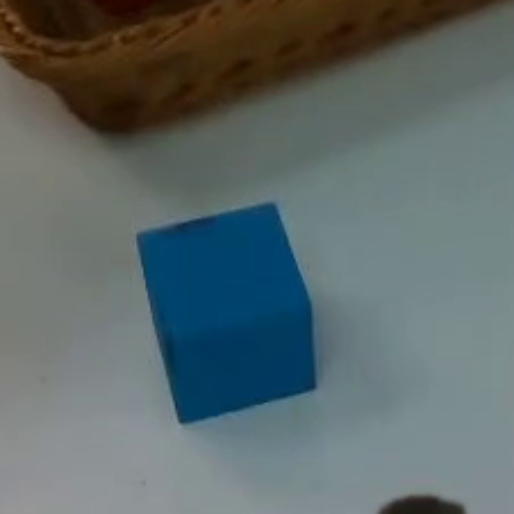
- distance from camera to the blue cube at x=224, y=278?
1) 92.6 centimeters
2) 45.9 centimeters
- 2) 45.9 centimeters
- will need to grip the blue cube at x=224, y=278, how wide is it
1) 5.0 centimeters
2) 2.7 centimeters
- 1) 5.0 centimeters
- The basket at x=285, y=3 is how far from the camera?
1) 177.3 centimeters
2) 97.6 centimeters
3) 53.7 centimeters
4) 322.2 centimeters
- 3) 53.7 centimeters
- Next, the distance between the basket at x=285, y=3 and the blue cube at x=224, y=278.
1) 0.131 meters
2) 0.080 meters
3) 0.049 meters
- 1) 0.131 meters
